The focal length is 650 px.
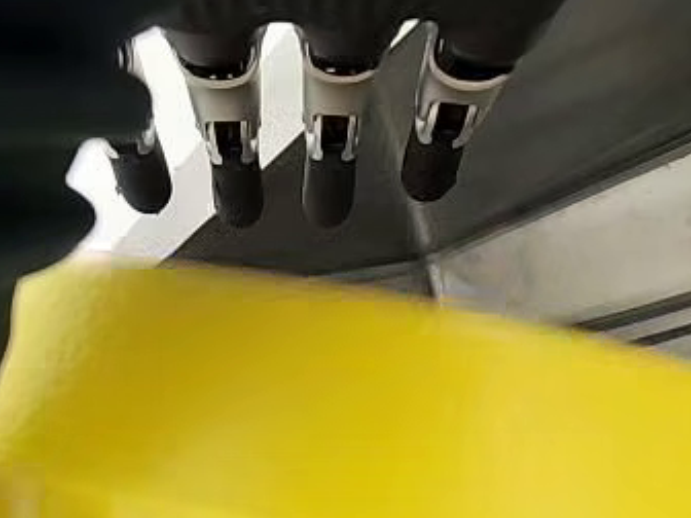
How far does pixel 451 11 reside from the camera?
9.9 cm

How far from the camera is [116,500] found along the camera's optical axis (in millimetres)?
95

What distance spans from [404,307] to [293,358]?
24 millimetres

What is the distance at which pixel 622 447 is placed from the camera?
0.10m

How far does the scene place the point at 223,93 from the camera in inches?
5.39

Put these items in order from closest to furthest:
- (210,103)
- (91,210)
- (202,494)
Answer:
(91,210) < (202,494) < (210,103)

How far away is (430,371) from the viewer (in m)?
0.11

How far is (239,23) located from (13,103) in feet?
0.18

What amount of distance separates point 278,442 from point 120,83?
0.06m

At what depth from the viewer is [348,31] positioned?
4.24 inches

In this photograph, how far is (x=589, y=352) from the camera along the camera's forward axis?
11.2cm

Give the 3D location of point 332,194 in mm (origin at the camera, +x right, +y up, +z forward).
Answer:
(-4, 17, 180)

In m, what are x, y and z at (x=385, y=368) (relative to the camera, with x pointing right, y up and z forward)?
(0.007, -0.019, 0.112)

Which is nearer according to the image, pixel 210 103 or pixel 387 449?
pixel 387 449

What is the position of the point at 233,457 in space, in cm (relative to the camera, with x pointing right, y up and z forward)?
(-1.7, -3.1, 9.9)

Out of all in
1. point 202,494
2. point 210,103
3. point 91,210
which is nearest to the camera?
point 91,210

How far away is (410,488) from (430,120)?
0.09 meters

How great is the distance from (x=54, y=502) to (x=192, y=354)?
3.1 cm

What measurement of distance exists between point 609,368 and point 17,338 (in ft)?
0.32

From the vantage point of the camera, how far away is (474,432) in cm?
10.8

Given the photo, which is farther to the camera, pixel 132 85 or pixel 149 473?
pixel 149 473

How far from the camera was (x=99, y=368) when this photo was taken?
0.10m

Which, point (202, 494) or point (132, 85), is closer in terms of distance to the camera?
point (132, 85)
